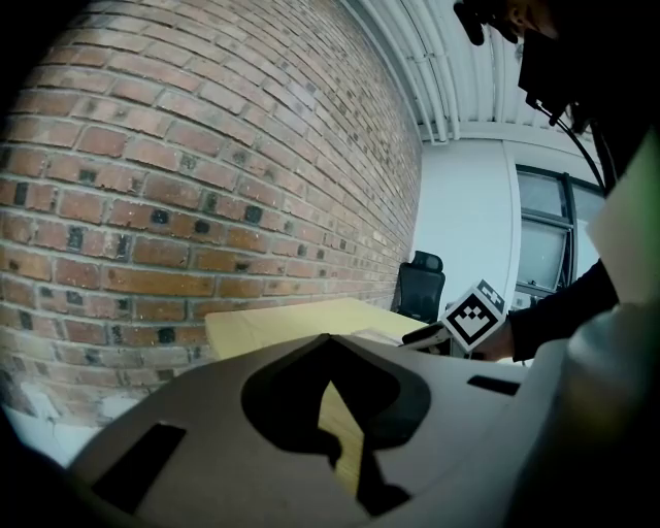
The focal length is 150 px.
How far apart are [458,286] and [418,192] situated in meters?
1.149

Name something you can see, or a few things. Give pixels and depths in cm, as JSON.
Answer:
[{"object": "table", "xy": [279, 323], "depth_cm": 35.5}]

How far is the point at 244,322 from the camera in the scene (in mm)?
311

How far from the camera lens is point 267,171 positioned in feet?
1.120

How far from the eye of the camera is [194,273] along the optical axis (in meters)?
0.265

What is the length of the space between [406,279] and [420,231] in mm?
671

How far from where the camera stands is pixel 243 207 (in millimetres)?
321

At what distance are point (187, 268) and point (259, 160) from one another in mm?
293

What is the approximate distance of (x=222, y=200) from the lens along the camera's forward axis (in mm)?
282

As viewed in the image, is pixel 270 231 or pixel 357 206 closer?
pixel 270 231

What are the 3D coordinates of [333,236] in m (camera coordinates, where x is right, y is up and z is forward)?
(0.021, 0.092, 0.581)

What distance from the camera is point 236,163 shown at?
282mm

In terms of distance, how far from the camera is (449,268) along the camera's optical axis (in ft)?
4.731

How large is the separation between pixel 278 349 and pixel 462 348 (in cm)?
23.4

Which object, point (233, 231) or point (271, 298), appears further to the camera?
point (271, 298)

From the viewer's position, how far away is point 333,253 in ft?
1.966

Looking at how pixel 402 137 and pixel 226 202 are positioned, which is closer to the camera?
pixel 226 202

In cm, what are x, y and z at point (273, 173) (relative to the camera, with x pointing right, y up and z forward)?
(-13.9, 22.4, 35.6)
